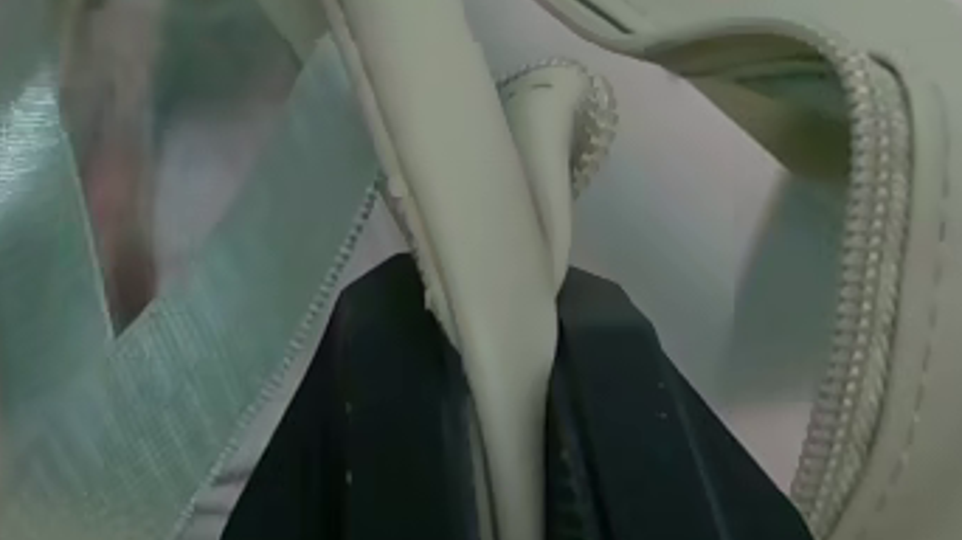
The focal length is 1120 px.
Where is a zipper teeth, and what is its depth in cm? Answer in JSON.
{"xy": [853, 389], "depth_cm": 8.3}
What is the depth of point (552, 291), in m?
0.078
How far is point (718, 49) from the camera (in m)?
0.106
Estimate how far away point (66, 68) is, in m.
0.199
